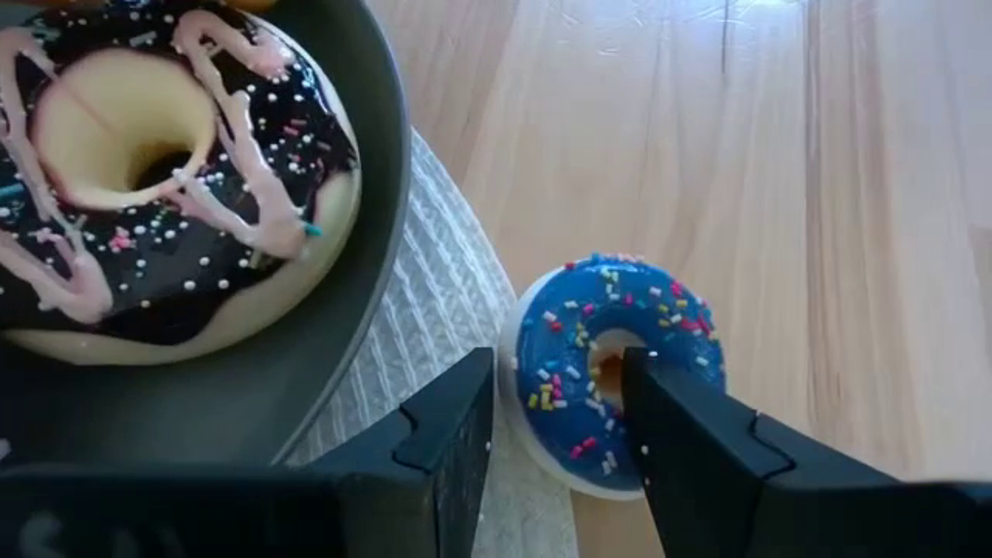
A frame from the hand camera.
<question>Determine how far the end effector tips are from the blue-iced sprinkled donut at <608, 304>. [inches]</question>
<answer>0.8 in</answer>
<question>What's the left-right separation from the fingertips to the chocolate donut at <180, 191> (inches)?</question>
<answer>left 2.6 in</answer>
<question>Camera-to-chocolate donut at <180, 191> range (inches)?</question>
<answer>3.4 in</answer>
